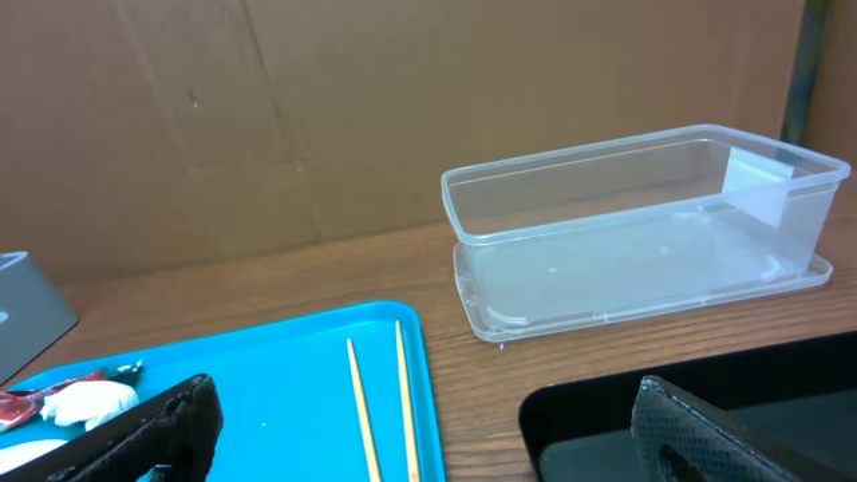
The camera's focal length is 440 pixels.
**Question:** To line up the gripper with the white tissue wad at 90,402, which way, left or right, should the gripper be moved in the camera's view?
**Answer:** Left

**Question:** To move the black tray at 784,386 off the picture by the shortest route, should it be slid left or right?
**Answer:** Right

